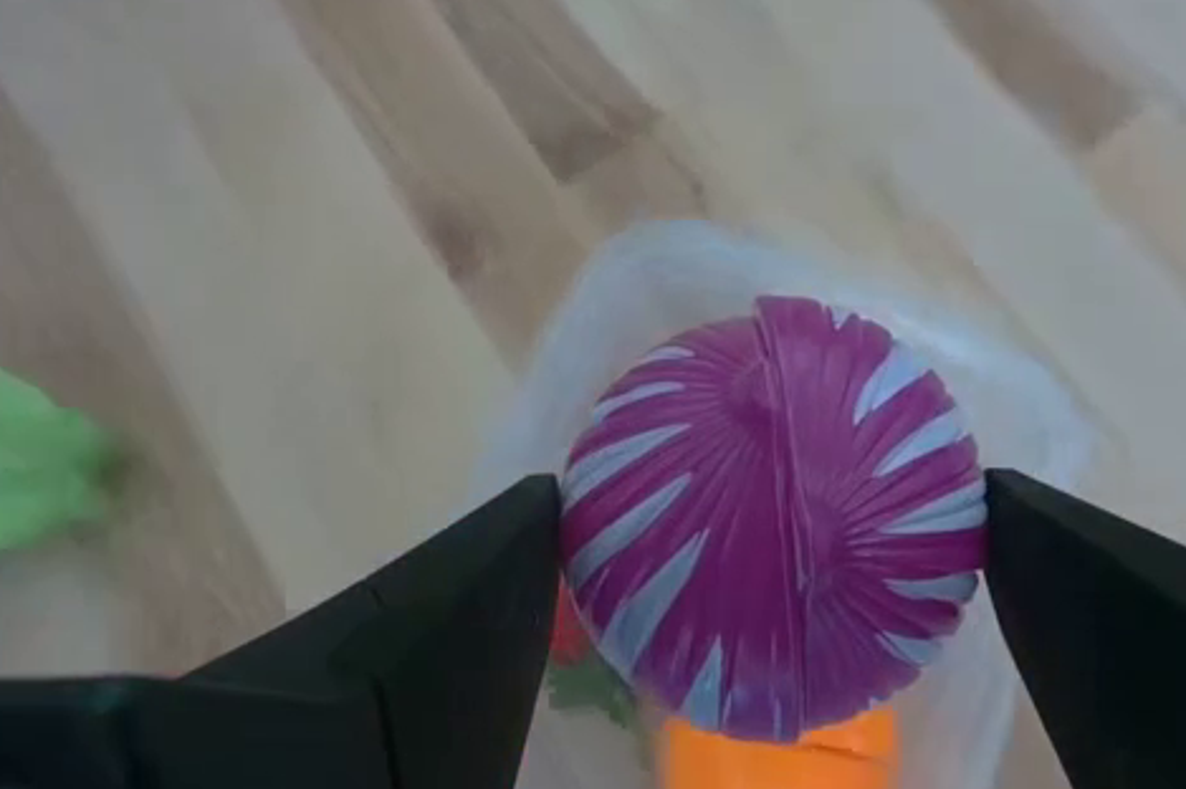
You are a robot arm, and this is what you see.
Is the purple striped ball at pixel (x=772, y=484)'s width under 100 mm? -> Yes.
